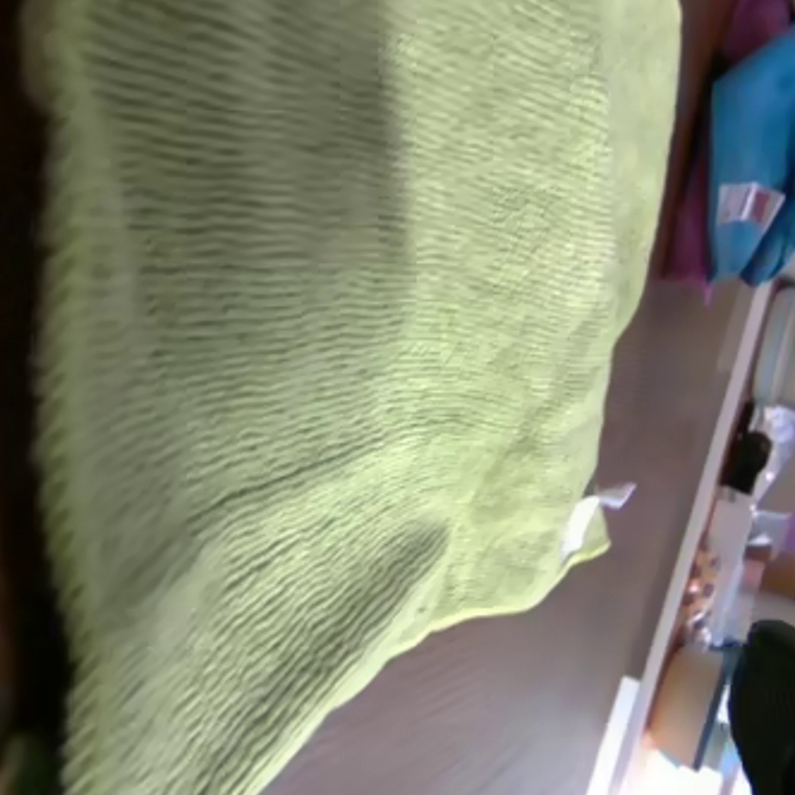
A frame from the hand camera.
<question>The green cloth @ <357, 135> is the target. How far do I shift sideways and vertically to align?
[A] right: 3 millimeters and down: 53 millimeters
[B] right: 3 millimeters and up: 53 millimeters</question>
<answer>B</answer>
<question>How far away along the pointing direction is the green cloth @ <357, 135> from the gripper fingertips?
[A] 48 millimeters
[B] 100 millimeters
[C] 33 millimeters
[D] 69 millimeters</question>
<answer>D</answer>
